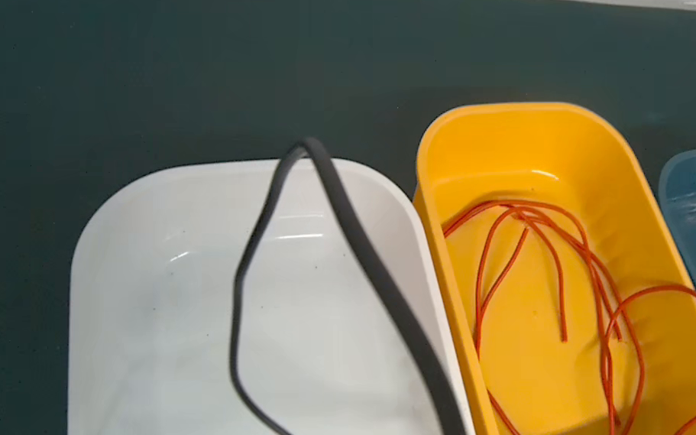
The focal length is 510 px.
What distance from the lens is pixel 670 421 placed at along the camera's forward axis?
0.954ft

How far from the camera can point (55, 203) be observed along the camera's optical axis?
1.106ft

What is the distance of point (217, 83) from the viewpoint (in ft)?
1.275

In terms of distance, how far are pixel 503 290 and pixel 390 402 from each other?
10.6 centimetres

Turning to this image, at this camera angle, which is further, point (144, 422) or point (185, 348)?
point (185, 348)

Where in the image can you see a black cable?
[234, 340]

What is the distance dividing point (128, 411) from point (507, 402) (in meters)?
0.207

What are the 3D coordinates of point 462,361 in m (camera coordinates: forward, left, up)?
(0.258, -0.061, -0.070)

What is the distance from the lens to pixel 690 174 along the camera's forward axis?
0.358m

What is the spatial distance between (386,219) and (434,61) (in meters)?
0.186

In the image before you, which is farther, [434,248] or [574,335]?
[574,335]

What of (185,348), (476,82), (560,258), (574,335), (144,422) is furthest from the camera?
(476,82)

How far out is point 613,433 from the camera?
29.5cm

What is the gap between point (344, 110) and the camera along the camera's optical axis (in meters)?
0.393

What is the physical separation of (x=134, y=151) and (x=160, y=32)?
0.307 ft

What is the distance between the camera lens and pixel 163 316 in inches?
12.13

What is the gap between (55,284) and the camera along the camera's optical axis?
0.317 m

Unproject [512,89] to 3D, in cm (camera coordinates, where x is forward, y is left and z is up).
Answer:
(42.8, -14.4, 10.5)
